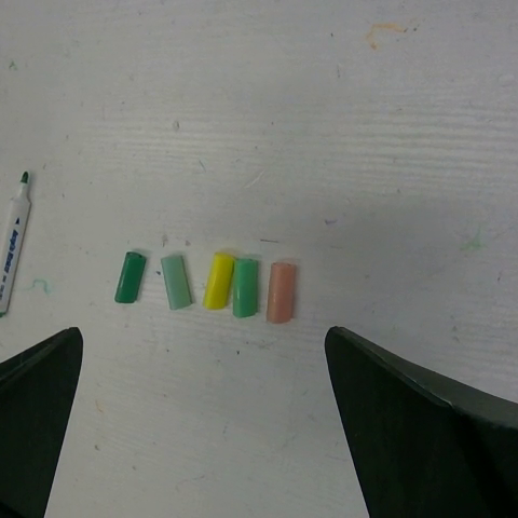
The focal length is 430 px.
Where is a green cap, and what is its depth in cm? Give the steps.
Location: (173, 263)
Edges: (170, 256), (181, 308)
Apparent span = √((181 - 170)² + (308 - 256)²) = 53 px
Real span ≈ 3.0 cm
Distance from the camera = focal length · real span / apparent span = 430 · 3.0 / 53 = 24.3 cm
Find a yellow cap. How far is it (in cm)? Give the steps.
Location: (218, 283)
Edges: (213, 309), (224, 254)
Apparent span = √((224 - 213)² + (309 - 254)²) = 56 px
Real span ≈ 3.1 cm
Distance from the camera = focal length · real span / apparent span = 430 · 3.1 / 56 = 23.8 cm
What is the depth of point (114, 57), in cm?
24.6
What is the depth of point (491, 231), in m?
0.182
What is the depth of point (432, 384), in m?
0.092
